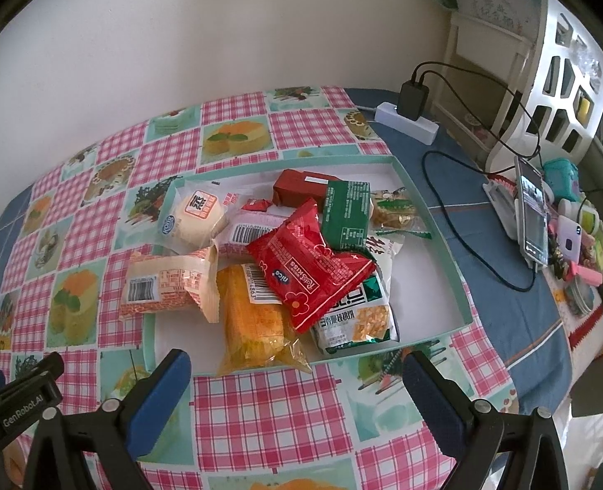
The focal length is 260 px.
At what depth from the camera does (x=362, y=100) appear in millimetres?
469

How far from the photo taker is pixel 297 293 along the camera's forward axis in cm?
17.5

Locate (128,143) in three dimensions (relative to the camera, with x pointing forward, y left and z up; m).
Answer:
(0.396, 0.341, 0.217)

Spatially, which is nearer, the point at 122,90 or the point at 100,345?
the point at 100,345

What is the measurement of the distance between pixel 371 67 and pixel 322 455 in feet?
2.222

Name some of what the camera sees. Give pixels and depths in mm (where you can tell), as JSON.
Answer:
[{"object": "round white bun", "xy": [194, 221], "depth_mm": 228}, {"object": "shallow mint-edged tray", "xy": [435, 233], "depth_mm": 244}, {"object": "beige barcoded pack", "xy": [165, 289], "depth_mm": 166}, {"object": "dark red box", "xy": [302, 187], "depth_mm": 273}, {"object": "green pack", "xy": [346, 221], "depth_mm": 218}, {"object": "propped phone", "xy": [532, 217]}]

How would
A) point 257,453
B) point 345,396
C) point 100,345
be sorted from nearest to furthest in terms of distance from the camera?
point 257,453 → point 345,396 → point 100,345

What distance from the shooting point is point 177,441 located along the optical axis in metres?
0.144

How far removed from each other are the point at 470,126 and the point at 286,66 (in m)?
0.471

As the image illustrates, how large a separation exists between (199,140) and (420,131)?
37.8cm

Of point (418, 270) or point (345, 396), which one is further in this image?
point (418, 270)

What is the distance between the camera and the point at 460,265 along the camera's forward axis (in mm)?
251

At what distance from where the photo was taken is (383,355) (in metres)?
0.200

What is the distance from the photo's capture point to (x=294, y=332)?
166 mm

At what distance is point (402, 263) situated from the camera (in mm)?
247

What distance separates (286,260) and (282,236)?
18 mm

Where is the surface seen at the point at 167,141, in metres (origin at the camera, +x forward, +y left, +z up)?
(0.390, 0.239, 0.194)

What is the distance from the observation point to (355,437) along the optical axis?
0.485 ft
